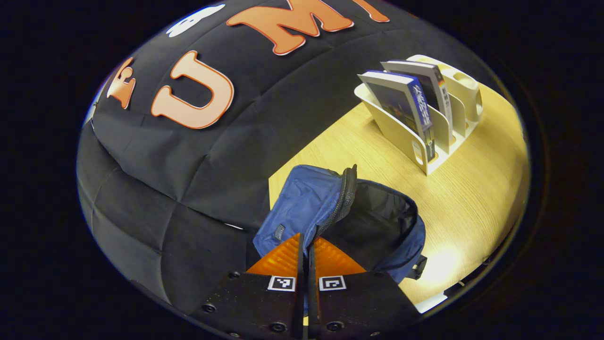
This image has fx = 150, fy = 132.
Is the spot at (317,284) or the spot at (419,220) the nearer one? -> the spot at (317,284)
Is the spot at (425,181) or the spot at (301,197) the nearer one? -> the spot at (425,181)
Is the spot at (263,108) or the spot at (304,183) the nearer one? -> the spot at (304,183)
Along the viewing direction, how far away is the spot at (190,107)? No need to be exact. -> ~38 centimetres
